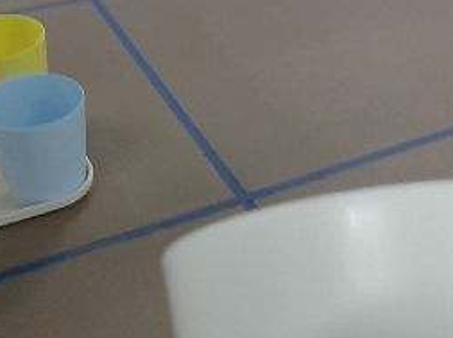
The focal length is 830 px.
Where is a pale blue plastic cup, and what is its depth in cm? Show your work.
Pixel: (33, 115)
Opposite edges: (25, 75), (46, 200)
Apparent span = sqrt((46 - 25)^2 + (200 - 75)^2) = 127 px
True span: about 8.3 cm
Depth = focal length * true span / apparent span = 830 * 8.3 / 127 = 54.2 cm
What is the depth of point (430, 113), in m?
0.639
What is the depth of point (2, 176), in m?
0.566
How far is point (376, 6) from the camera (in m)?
0.734
